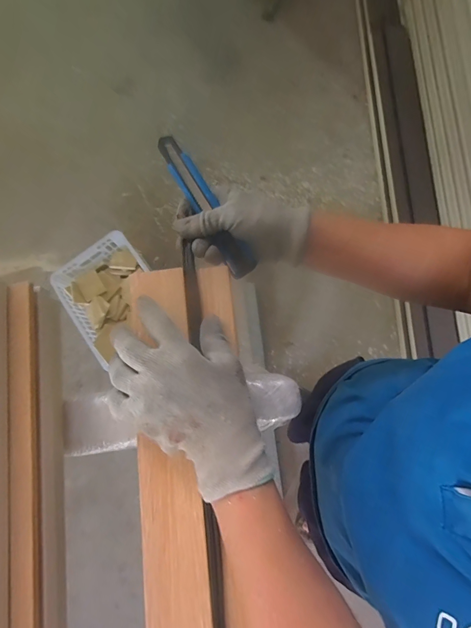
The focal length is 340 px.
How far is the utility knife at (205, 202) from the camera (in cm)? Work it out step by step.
Opposite edges: (159, 139), (249, 273)
Actual span parallel to the image plane ~ 17.2 cm
Span in the image = sqrt((249 - 159)**2 + (273 - 139)**2) = 161 px
Depth = focal length * actual span / span in the image = 340 * 17.2 / 161 = 36.3 cm
